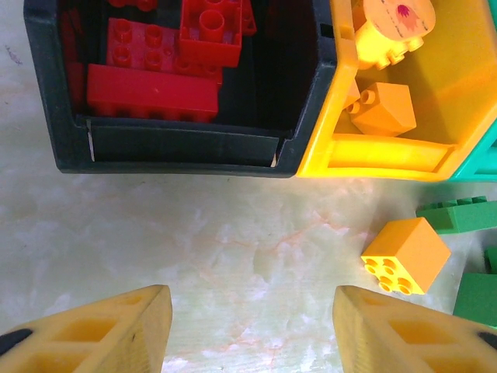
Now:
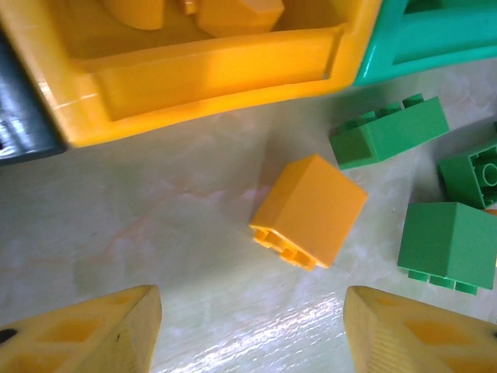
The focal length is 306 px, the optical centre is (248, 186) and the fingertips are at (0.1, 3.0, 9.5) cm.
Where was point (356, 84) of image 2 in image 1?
[449, 180]
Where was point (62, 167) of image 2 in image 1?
[262, 186]
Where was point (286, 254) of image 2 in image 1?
[387, 282]
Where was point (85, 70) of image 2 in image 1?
[334, 138]
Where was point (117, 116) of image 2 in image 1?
[331, 165]
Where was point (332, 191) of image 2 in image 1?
[430, 243]
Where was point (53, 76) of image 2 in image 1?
[322, 138]
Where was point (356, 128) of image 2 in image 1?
[443, 208]
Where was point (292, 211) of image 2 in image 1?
[407, 249]
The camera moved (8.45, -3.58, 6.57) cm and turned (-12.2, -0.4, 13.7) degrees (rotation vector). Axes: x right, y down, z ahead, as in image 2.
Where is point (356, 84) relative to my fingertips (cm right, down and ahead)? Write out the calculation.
In image 1: (449, 180)
Lens distortion: small
Corrected for the turn = (449, 180) rotated by (12.2, 0.4, -13.7) degrees = (446, 63)
Shift in x = 446 - 356 = 90 px
Pixels from centre = 446 - 248 = 198 px
Depth = (focal length × move right - pixels from centre × move ahead) / shift = (306 × 8.45 - 198 × 6.57) / 90 = (2585.7 - 1300.86) / 90 = 1284.84 / 90 = 14.3 cm
Right of the camera = (x - centre x) × depth / focal length = (356 - 248) × 14.3 / 306 = 5.0 cm
Down from the camera = (y - centre y) × depth / focal length = (84 - 186) × 14.3 / 306 = -4.8 cm
From the fingertips = (right, down, depth) - fingertips = (5.0, -4.8, 14.3) - (0.1, 3.0, 9.5) = (4.9, -7.8, 4.8) cm
Would the fingertips close on that exact spot? no
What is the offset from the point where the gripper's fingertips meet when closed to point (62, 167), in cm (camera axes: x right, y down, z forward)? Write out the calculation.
In image 1: (262, 186)
Lens distortion: small
Corrected for the turn = (262, 186) rotated by (12.2, 0.4, -13.7) degrees = (256, 117)
Shift in x = 256 - 62 = 194 px
Pixels from centre = 256 - 248 = 8 px
Depth = (focal length × move right - pixels from centre × move ahead) / shift = (306 × 8.45 - 8 × 6.57) / 194 = (2585.7 - 52.56) / 194 = 2533.14 / 194 = 13.1 cm
Right of the camera = (x - centre x) × depth / focal length = (62 - 248) × 13.1 / 306 = -8.0 cm
Down from the camera = (y - centre y) × depth / focal length = (167 - 186) × 13.1 / 306 = -0.8 cm
From the fingertips = (right, down, depth) - fingertips = (-8.0, -0.8, 13.1) - (0.1, 3.0, 9.5) = (-8.1, -3.8, 3.6) cm
Would the fingertips close on that exact spot? no
